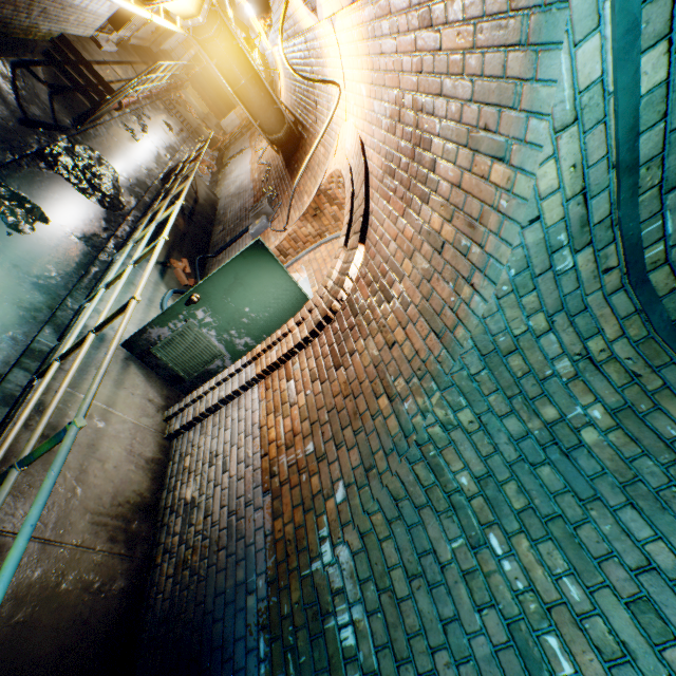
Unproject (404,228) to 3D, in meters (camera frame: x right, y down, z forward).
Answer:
(0.48, -0.79, 2.44)

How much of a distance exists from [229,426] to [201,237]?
19.1 ft

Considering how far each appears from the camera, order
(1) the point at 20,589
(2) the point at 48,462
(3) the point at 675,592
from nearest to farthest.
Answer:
1. (3) the point at 675,592
2. (1) the point at 20,589
3. (2) the point at 48,462

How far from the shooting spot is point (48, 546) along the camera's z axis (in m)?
2.40

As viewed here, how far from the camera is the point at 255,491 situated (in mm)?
2693

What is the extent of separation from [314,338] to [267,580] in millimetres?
1949

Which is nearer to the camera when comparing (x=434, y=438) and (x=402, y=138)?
(x=434, y=438)

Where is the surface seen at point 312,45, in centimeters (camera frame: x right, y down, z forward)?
(-35, -390, 451)

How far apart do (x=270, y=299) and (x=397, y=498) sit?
8.54 ft

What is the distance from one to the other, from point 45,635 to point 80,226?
6131 millimetres

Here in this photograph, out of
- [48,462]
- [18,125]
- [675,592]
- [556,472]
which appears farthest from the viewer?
[18,125]

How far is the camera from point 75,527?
2602mm

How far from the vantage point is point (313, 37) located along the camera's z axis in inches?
167

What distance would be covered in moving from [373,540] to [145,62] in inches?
658

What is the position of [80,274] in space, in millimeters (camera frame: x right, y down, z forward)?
(-4120, -1024, 5414)

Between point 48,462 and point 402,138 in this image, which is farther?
point 48,462

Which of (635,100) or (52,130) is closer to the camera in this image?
(635,100)

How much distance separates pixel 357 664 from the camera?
66.4 inches

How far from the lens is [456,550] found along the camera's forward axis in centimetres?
173

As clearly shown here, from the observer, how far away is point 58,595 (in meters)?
2.30

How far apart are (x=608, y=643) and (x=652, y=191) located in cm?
180

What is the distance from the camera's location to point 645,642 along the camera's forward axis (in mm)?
1254

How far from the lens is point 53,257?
513 centimetres
